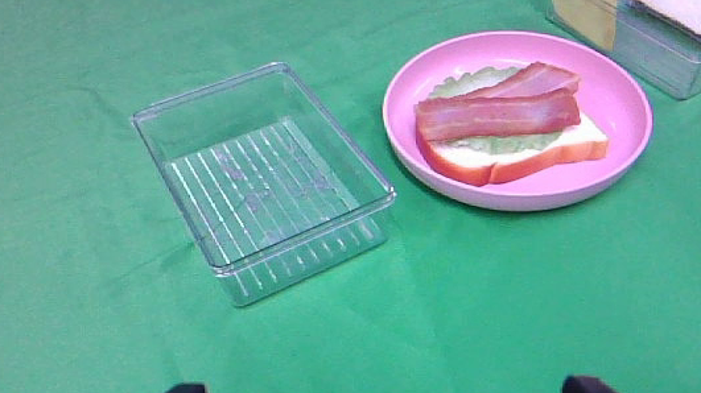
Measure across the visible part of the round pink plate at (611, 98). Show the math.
Real size ≈ 20.7 cm
Opposite edges: (384, 121), (651, 121)
Apparent size = 651 − 384 = 267 px
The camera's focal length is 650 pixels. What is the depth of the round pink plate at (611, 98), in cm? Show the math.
Depth = focal length × real size / apparent size = 650 × 20.7 / 267 = 50.4 cm
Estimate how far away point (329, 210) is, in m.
0.50
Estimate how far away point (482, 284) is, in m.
0.45
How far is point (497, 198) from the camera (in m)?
0.47
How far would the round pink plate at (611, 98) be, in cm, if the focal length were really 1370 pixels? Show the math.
Depth = focal length × real size / apparent size = 1370 × 20.7 / 267 = 106.2 cm
